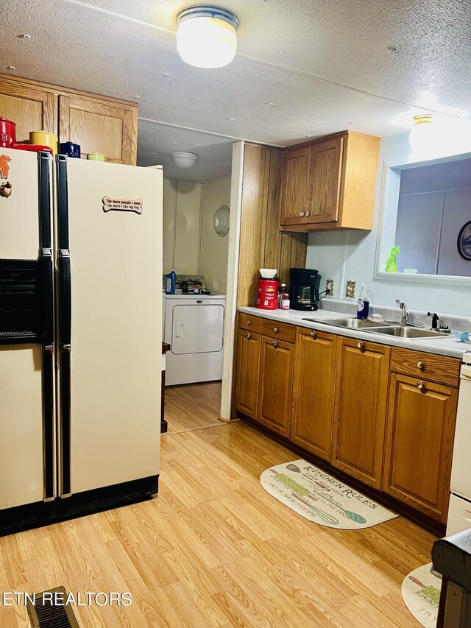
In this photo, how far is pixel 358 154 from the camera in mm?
3207

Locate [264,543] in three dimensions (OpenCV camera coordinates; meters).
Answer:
(0.14, 1.09, 2.16)

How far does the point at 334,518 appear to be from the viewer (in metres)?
2.39

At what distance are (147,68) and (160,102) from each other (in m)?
0.50

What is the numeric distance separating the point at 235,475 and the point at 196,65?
2.25 metres

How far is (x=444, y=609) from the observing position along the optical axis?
627 mm

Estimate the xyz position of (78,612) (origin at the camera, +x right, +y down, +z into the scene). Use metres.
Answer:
(-0.58, 1.10, 1.69)

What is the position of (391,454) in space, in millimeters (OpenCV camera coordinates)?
(835, 750, 2441)

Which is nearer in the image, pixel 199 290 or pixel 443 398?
pixel 443 398

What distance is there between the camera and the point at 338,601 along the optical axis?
181 cm

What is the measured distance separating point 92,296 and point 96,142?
3.29 feet

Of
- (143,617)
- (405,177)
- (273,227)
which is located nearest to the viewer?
(143,617)

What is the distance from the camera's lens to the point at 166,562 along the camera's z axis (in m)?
2.00

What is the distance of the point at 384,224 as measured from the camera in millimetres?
3285

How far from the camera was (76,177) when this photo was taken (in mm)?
2123

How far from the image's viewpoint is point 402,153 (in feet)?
10.3

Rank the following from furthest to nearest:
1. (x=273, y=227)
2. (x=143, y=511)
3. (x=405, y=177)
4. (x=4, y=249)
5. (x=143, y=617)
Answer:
(x=405, y=177) > (x=273, y=227) > (x=143, y=511) > (x=4, y=249) > (x=143, y=617)

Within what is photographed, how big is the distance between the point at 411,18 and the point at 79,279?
5.69 feet

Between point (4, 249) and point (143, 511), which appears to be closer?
point (4, 249)

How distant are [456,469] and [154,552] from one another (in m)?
1.39

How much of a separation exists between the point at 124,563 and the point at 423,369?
5.40 feet

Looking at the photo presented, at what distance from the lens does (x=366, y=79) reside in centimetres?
221
